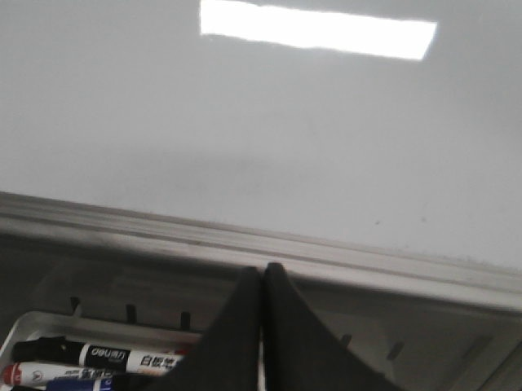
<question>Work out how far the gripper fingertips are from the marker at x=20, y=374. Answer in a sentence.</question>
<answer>Measured from the fingertips, the marker at x=20, y=374 is 24.2 cm away.</answer>
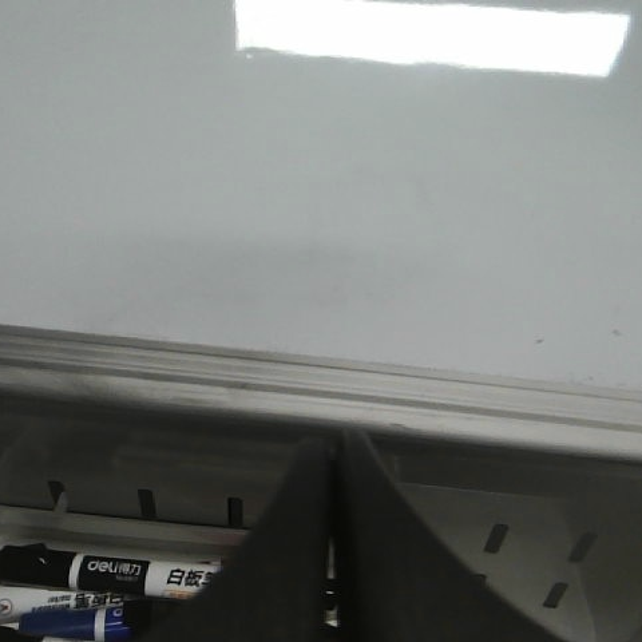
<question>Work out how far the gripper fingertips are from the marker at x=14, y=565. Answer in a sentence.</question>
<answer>Measured from the fingertips, the marker at x=14, y=565 is 23.5 cm away.</answer>
